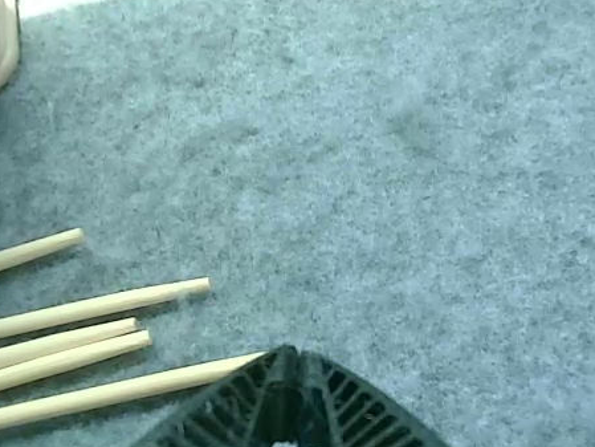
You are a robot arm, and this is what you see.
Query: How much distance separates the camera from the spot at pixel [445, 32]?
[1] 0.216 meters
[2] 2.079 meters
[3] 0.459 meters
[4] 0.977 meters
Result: 1
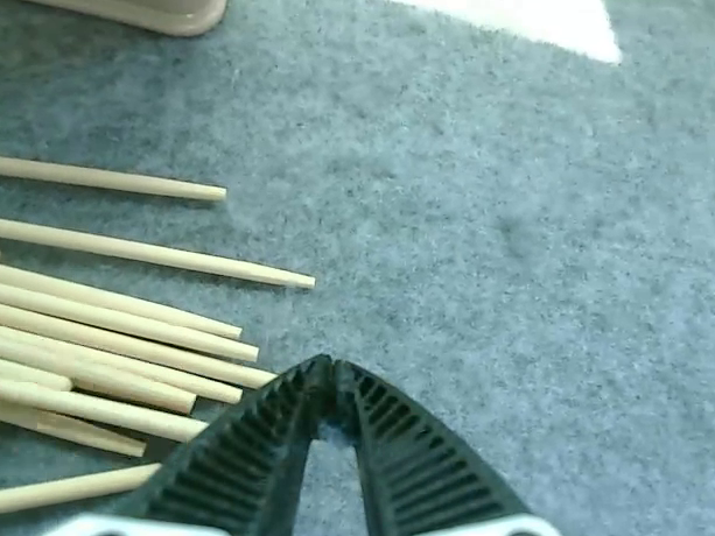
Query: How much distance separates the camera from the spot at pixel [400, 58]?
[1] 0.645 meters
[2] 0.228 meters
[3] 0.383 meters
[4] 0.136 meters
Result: 2
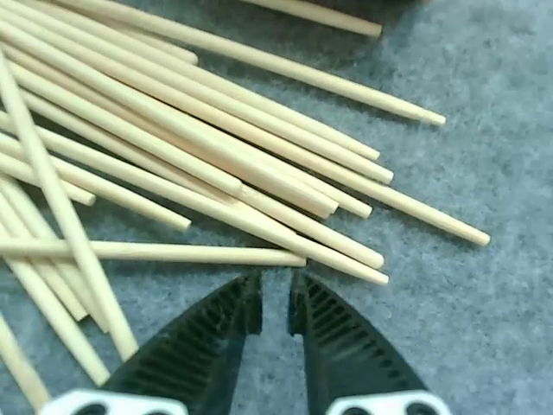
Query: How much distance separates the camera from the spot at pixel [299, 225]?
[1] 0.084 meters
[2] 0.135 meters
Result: 2
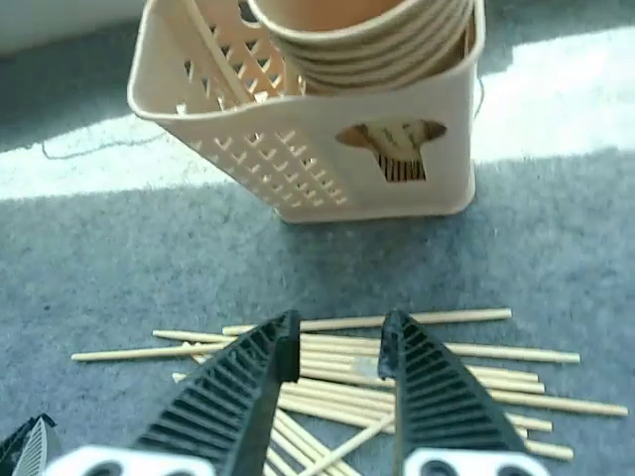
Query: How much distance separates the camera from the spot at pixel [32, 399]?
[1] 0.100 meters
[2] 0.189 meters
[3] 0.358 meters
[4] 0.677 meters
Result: 3
